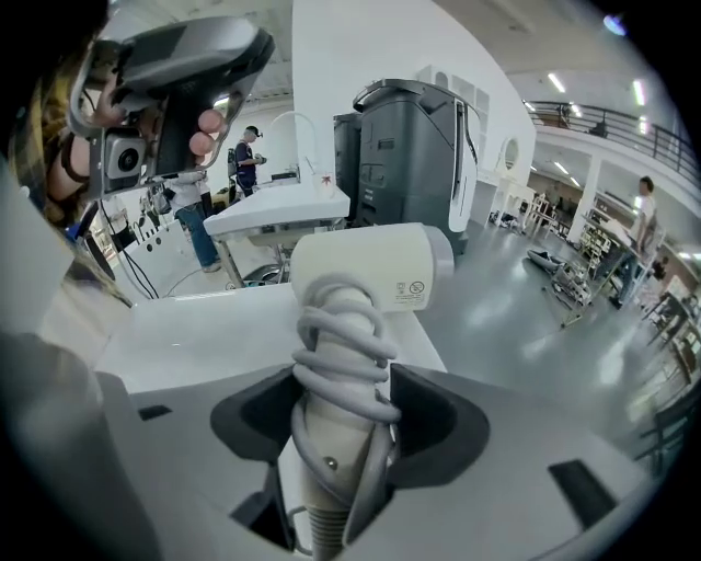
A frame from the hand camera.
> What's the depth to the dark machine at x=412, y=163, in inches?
24.9 in
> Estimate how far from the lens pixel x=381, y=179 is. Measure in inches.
30.9 in
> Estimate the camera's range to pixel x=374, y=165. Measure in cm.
80.0 cm
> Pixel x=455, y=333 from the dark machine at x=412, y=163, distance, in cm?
80.3 cm
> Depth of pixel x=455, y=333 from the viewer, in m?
0.658 m
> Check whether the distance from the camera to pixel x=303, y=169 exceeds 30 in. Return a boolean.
True
